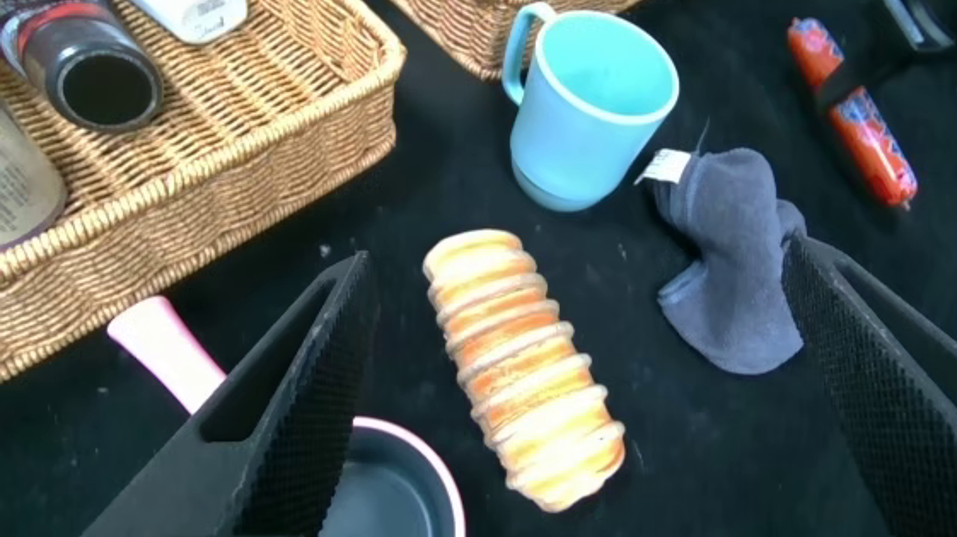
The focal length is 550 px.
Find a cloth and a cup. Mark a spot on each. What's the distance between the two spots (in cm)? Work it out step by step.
Cloth: pixel (722, 300), depth ≈ 32.7 cm
Cup: pixel (582, 132), depth ≈ 28.5 cm
Offset across the image ≈ 12.4 cm
Depth offset = 32.7 - 28.5 = 4.2 cm
Straight-line distance = √(offset across the image² + depth offset²) = √(12.4² + 4.2²) = 13.1 cm
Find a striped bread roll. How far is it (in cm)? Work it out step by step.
Location: (539, 413)
Opposite edges: (452, 237), (588, 495)
Span in the image = √((588 - 452)² + (495 - 237)²) = 292 px
Physical span ≈ 14.1 cm
Distance = focal length × physical span / span in the image = 550 × 14.1 / 292 = 26.6 cm
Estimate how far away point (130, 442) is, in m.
0.236
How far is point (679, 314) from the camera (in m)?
0.332
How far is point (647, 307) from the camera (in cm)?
33.5
